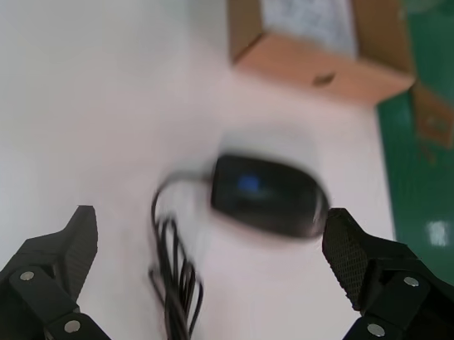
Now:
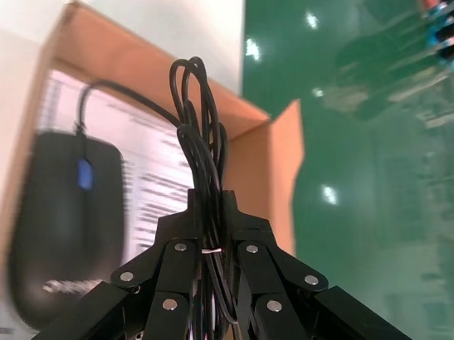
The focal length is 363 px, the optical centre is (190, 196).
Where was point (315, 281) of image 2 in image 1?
on the gripper
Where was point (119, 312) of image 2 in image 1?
on the gripper
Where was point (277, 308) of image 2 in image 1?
on the gripper
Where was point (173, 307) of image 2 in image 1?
on the gripper
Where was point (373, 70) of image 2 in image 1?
out of view
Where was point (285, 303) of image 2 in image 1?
on the gripper
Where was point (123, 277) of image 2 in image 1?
on the gripper
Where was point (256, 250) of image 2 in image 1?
on the gripper
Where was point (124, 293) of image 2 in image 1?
on the gripper
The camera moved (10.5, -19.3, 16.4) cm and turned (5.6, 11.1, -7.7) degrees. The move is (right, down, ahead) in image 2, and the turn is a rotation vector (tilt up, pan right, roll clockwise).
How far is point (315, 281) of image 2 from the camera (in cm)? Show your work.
Match in image 1: it moves with the camera, so can't triangulate
Depth by eye ≈ 9.9 cm
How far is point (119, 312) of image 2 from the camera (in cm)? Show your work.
Match in image 1: it moves with the camera, so can't triangulate
Depth by eye ≈ 9.1 cm
